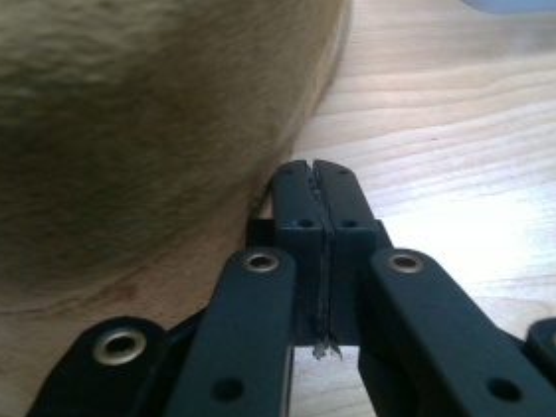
- What's the camera depth reading for the point at (341, 141), in millimetres? A rough figure will do.
= 209
- Give me the depth of the point at (553, 70). (in millimetres) A rough figure will do.
= 255
- Estimate how far from the lens the point at (551, 311) is. (in millimetres) A rough figure will do.
= 174
